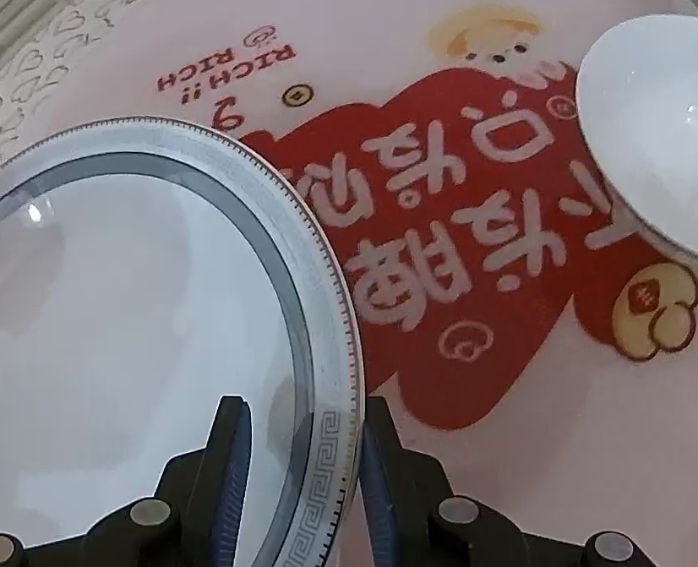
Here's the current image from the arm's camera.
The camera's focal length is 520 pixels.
Depth estimate for the point at (213,465), please. (Unit: inches) Tell me briefly.
Answer: About 3.5in from the camera.
How far away from the viewer does the point at (24,297) sit, in inches? Tell me briefly.
Answer: Around 6.7in.
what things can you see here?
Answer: a white plate with a grey band and patterned rim, part of a plain white dish, a pink table covering with red and cartoon designs, and the black gripper fingers.
From this vantage point, how far off is the plate at (106,365), in inches? Answer in a sentence.
Answer: That's 6.3in.
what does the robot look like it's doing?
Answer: it seems to be lining its gripper up with the edge of the patterned plate, probably to grab it or just after letting it go.
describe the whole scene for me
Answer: a black two-fingered gripper is over the rim of a white plate with a grey band and a greek key pattern. the plate sits on a pink table covering printed with a big red shape, chinese characters and little cartoon figures. part of a plain white dish shows at the upper right.
